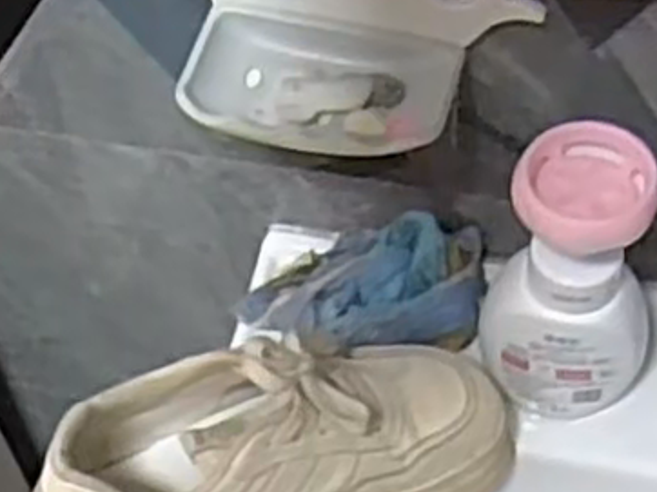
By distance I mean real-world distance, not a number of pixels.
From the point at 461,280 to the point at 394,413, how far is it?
0.099m

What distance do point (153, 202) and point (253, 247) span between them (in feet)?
0.216

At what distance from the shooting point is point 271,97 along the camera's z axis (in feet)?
1.967

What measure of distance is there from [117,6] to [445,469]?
0.945 feet

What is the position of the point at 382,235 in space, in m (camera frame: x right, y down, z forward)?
(0.028, -0.006, 0.662)

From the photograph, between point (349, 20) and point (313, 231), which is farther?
point (313, 231)

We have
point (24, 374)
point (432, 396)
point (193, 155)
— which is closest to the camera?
point (432, 396)

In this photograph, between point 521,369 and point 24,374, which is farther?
point 24,374

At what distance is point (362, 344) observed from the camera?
65.4 cm

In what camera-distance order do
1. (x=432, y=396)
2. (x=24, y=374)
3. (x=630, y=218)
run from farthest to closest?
1. (x=24, y=374)
2. (x=432, y=396)
3. (x=630, y=218)

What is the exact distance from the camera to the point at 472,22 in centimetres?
58.5

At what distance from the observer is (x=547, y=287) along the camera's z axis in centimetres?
59.9

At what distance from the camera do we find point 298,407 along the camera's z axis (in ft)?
1.844

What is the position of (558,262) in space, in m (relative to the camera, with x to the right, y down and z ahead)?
(0.110, 0.008, 0.595)

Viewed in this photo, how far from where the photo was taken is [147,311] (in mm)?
833

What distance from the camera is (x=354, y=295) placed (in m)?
0.662

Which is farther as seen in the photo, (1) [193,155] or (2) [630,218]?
(1) [193,155]

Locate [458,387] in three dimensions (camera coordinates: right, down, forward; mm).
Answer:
(65, 71, 616)

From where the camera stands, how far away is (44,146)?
0.734 m

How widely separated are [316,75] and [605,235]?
159mm

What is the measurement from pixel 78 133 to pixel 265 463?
0.849 feet

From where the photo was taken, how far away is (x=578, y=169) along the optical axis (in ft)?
1.870

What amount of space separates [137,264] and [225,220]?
0.086 meters
